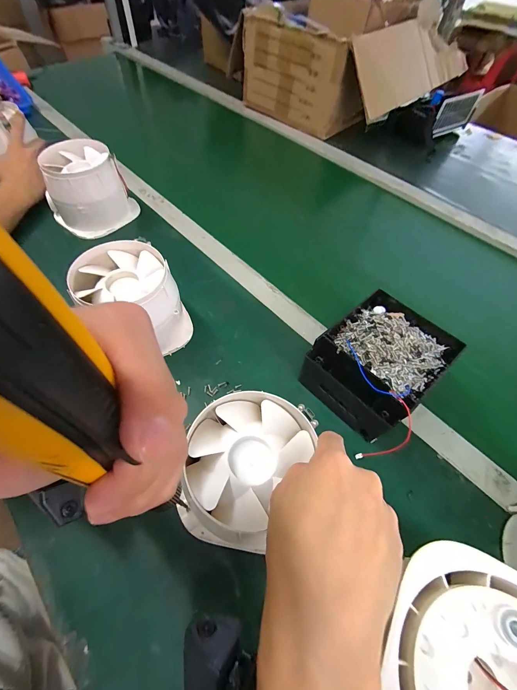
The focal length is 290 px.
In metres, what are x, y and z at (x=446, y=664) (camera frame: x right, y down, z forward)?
(0.115, 0.199, 0.169)

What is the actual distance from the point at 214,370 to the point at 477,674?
33.8cm

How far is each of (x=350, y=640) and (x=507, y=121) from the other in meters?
1.704

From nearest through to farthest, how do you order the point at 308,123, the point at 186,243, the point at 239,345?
the point at 239,345 < the point at 186,243 < the point at 308,123

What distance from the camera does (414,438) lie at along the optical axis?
34.9 cm

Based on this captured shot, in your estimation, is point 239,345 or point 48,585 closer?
point 48,585

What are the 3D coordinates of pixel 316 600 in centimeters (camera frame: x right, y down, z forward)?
(2.5, 11.5, 12.0)

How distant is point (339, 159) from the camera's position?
2.563ft

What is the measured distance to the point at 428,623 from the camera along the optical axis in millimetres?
177

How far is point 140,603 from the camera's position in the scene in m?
0.231

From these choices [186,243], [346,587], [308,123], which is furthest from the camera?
[308,123]

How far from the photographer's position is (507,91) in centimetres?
123.2

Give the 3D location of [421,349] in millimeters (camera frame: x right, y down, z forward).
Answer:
(182, 9, 341)

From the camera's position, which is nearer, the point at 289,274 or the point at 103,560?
the point at 103,560

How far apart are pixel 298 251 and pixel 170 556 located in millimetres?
923

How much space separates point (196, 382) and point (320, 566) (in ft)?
0.862

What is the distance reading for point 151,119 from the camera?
1177 mm

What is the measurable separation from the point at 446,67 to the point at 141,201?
0.822 metres

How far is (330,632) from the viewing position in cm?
11.2

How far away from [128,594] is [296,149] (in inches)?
41.27

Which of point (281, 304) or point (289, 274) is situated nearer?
point (281, 304)

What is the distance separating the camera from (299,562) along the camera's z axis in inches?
5.20

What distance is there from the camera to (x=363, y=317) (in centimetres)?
36.9
